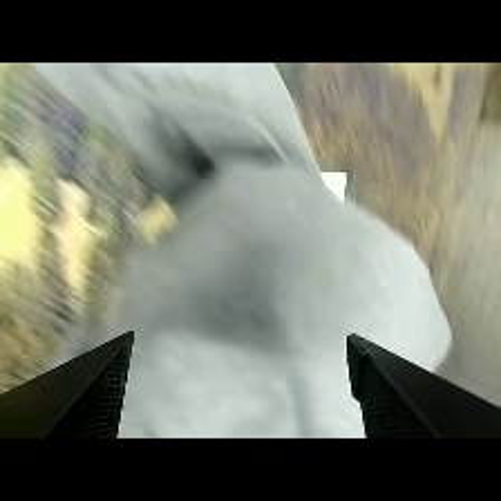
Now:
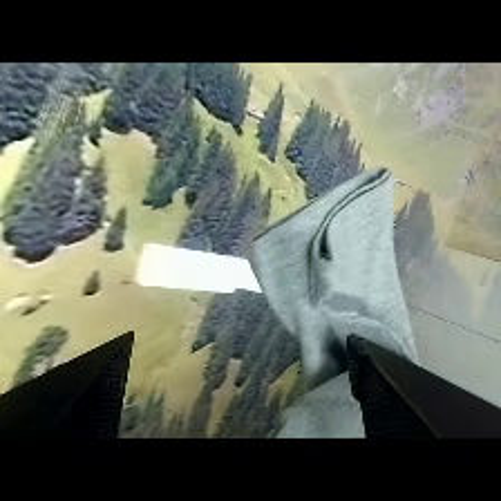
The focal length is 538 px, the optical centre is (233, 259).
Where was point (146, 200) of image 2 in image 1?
out of view
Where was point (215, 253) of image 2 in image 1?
out of view
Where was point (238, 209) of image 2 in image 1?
out of view
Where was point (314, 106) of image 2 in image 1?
out of view
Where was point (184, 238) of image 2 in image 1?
out of view
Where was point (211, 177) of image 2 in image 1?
out of view
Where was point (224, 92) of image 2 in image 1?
out of view
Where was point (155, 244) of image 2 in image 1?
out of view
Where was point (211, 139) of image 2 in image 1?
out of view
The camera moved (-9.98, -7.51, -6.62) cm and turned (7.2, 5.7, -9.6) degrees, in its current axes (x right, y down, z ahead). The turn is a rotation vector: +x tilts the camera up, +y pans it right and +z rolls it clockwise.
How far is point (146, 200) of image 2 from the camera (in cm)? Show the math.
Same point in image 1: out of view, so can't triangulate
Depth by eye ≈ 23.2 cm
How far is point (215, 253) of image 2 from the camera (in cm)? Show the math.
Same point in image 1: out of view, so can't triangulate
Depth by eye ≈ 26.6 cm
